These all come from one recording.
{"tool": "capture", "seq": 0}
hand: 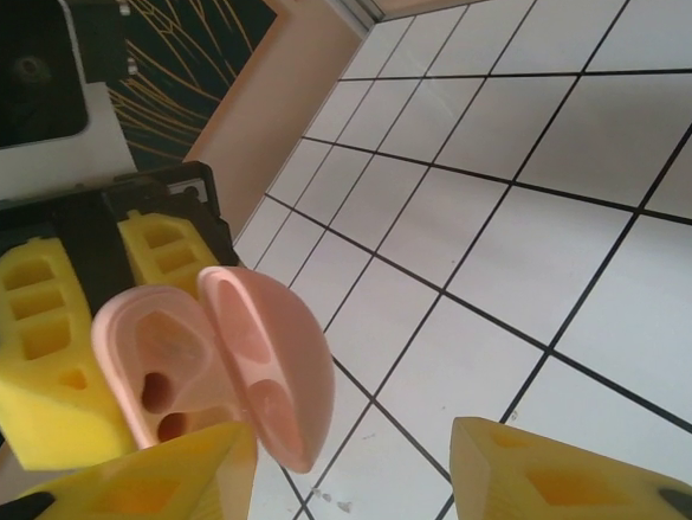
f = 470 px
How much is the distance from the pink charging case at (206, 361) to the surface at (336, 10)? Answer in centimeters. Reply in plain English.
Around 75 cm.
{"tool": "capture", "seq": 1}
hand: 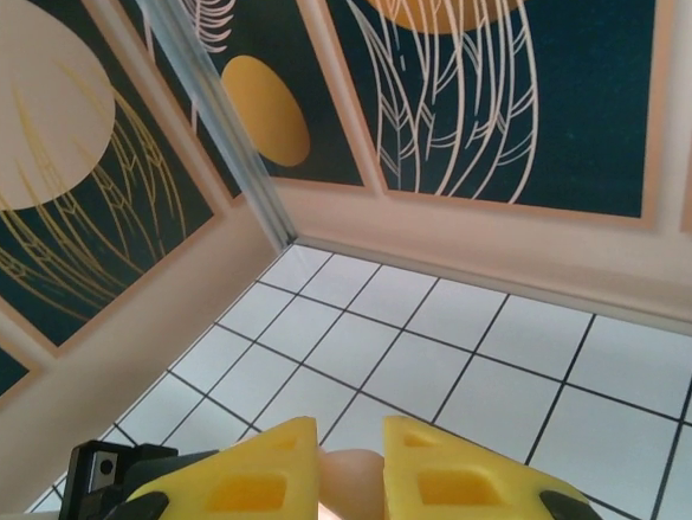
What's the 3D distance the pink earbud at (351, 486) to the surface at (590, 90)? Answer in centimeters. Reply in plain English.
Around 42 cm.
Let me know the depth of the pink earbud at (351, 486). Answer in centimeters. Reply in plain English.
Maybe 9 cm.
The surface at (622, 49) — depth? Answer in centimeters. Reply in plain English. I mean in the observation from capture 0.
Approximately 35 cm.
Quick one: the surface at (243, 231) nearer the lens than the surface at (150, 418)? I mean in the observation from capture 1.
No.
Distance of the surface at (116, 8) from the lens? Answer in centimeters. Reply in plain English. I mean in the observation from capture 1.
Maybe 62 cm.
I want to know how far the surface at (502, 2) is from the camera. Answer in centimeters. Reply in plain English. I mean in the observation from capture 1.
Its depth is about 40 cm.
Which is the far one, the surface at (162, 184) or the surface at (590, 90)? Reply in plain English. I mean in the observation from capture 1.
The surface at (162, 184) is more distant.
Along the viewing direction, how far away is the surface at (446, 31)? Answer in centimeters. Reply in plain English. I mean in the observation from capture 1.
Around 45 cm.
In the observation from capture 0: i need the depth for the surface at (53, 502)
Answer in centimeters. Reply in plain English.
6 cm or so.
